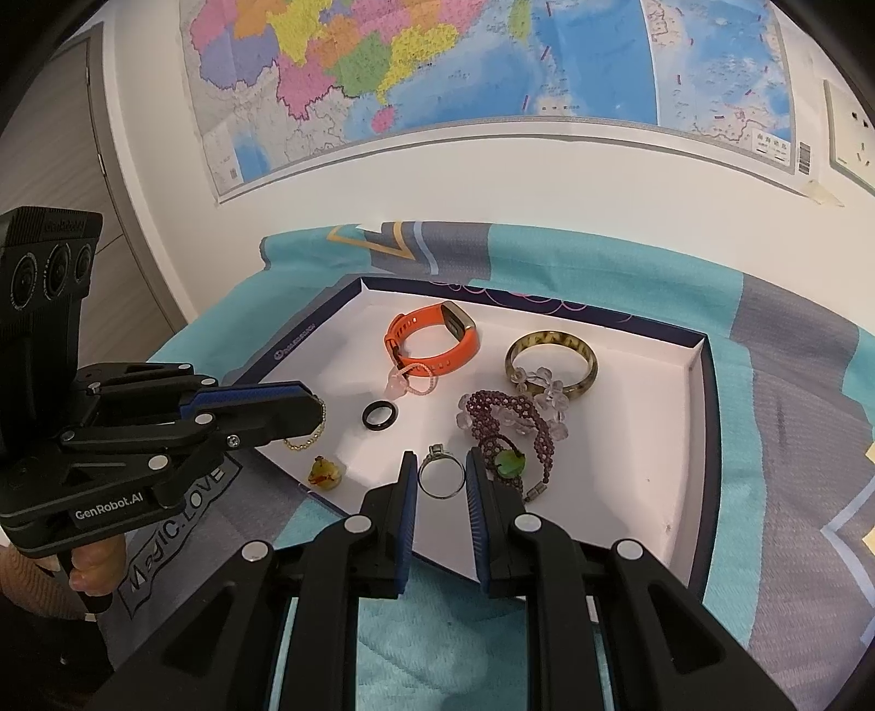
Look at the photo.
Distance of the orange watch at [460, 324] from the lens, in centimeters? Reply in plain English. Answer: In this image, the depth of the orange watch at [460, 324] is roughly 23 cm.
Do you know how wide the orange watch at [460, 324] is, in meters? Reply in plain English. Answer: The width of the orange watch at [460, 324] is 0.06 m.
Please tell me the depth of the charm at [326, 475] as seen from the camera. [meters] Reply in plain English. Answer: The charm at [326, 475] appears at a camera distance of 0.17 m.
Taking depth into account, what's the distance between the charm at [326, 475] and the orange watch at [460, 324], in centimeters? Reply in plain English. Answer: The direct distance between the charm at [326, 475] and the orange watch at [460, 324] works out to 13 cm.
